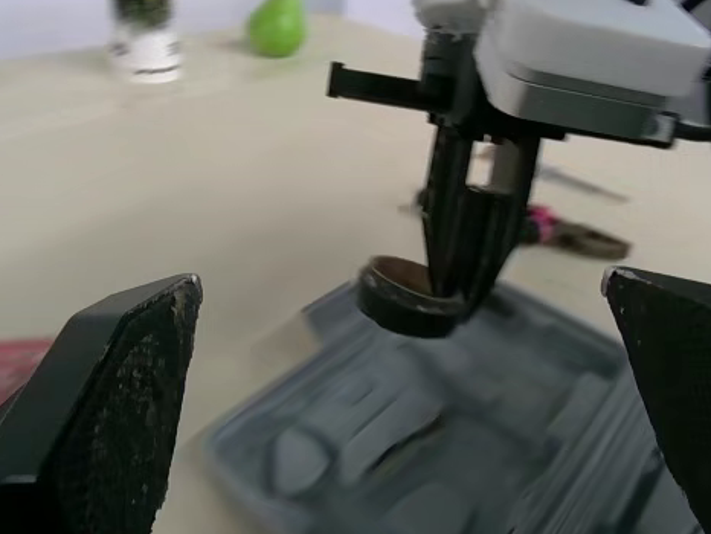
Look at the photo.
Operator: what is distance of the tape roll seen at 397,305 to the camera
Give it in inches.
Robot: 8.4in
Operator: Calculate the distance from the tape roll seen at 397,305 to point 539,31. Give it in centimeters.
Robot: 11.0cm
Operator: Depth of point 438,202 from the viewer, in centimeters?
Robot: 20.9cm
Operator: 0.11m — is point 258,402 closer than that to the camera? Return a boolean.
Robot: false
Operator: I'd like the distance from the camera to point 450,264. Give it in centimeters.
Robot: 21.3cm
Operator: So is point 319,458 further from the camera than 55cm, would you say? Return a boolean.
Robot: false
